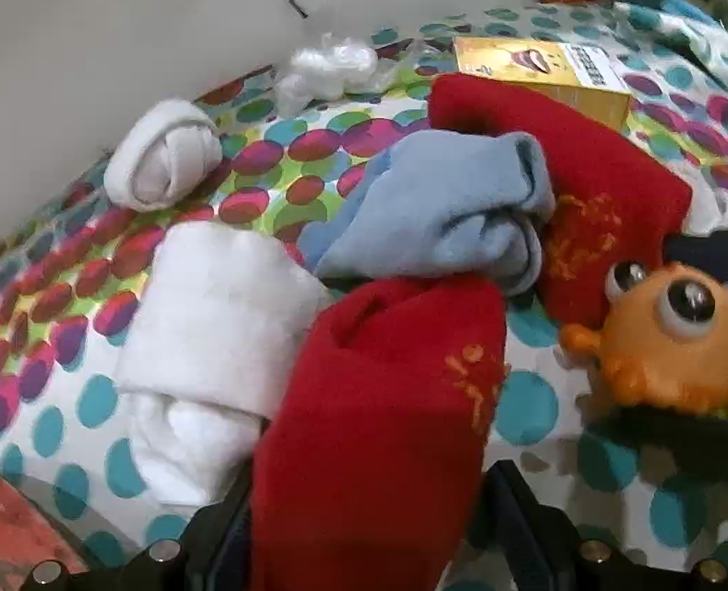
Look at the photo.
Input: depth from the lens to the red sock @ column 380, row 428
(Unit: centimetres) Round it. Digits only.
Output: 8
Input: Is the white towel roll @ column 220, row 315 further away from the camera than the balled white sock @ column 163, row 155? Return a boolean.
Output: false
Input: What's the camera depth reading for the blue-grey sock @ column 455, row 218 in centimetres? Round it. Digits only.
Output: 10
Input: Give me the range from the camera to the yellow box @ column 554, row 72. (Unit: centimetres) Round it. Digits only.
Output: 17
